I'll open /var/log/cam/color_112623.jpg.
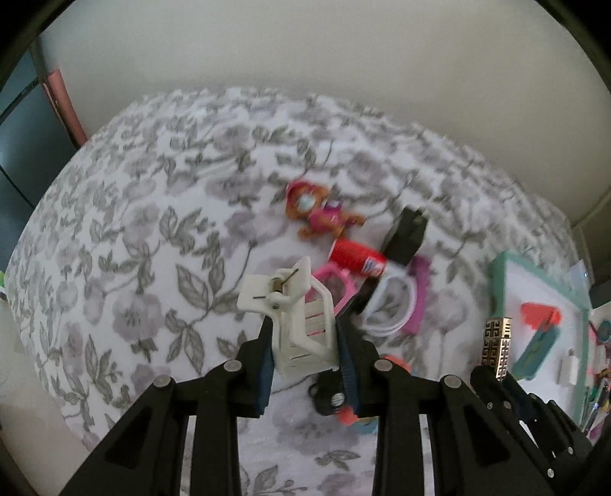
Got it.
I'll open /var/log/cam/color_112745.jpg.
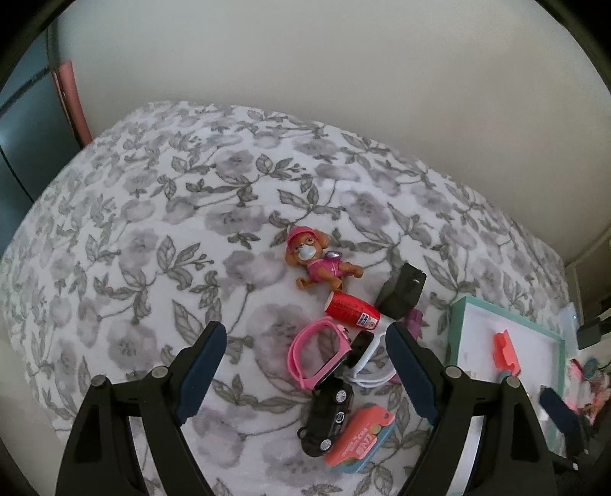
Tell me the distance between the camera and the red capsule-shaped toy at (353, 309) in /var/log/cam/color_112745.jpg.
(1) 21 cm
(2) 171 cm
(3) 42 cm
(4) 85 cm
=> 1
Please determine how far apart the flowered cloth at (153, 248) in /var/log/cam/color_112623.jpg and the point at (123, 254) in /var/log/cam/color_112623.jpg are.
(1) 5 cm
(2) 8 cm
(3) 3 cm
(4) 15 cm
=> 1
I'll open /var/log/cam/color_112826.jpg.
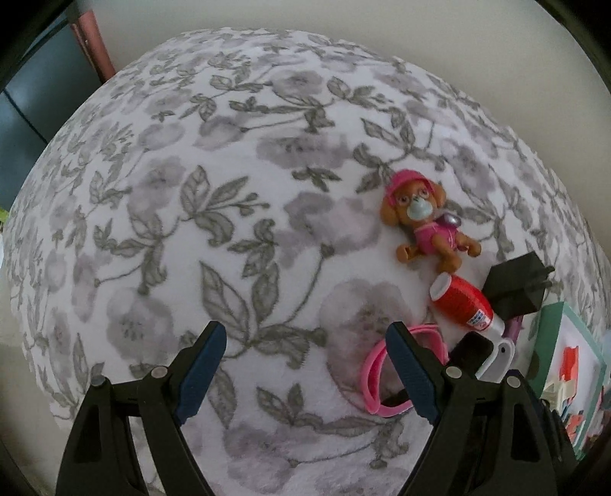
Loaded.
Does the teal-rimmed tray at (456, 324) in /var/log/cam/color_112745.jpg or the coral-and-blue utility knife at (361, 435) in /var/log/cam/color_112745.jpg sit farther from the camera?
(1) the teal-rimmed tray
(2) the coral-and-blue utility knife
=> 1
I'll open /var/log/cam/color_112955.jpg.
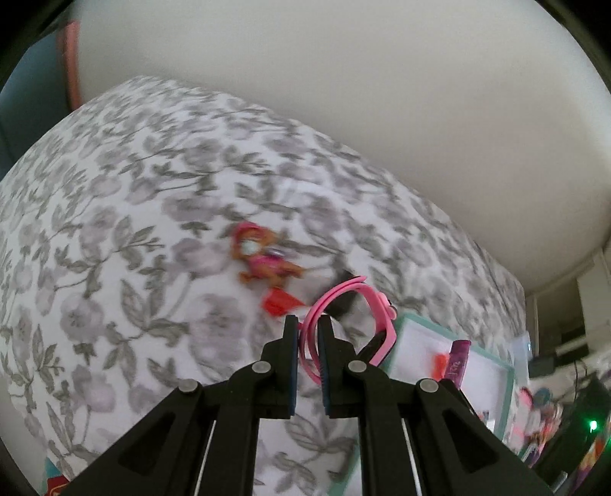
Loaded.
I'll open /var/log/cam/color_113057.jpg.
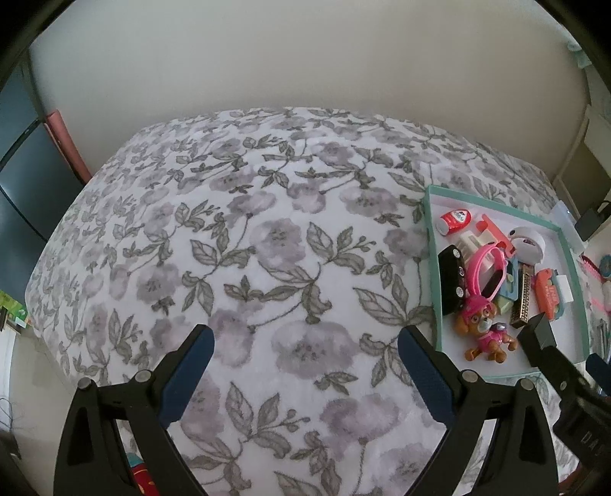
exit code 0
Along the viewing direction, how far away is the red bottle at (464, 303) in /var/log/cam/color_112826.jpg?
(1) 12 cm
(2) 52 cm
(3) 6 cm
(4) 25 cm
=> 1
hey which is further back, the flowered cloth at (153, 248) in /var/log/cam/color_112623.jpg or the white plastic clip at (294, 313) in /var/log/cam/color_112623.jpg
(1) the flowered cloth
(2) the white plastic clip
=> 1
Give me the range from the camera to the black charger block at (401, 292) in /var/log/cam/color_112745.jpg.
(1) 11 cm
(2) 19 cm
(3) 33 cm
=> 2
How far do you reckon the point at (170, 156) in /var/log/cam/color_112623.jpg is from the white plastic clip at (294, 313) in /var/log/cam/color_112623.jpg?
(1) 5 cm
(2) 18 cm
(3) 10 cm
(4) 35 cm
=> 4
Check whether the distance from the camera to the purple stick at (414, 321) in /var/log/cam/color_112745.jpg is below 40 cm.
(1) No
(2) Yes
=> 2
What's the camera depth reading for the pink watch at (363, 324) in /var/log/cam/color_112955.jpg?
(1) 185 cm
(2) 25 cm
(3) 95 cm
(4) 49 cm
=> 2
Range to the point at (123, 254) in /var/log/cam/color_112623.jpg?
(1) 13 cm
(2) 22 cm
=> 2
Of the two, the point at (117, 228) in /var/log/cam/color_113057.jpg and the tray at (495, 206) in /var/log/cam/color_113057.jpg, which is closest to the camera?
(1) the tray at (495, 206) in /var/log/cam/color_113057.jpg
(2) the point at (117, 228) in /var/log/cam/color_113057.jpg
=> 1
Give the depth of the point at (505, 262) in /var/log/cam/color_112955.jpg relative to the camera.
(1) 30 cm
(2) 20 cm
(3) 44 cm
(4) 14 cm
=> 3
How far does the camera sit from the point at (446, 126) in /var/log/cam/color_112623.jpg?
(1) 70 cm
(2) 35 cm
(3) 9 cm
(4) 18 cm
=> 2
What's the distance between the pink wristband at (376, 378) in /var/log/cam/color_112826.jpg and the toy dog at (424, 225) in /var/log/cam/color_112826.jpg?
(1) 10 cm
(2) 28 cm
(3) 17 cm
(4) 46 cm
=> 1
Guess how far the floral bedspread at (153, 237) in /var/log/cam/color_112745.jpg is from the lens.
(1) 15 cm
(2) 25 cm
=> 2
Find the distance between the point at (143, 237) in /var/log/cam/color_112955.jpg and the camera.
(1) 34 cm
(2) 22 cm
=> 2
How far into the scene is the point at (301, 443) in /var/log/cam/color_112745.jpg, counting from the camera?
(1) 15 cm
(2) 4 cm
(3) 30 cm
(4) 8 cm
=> 1
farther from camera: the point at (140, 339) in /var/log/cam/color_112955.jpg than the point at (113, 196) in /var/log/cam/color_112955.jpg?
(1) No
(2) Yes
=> 1
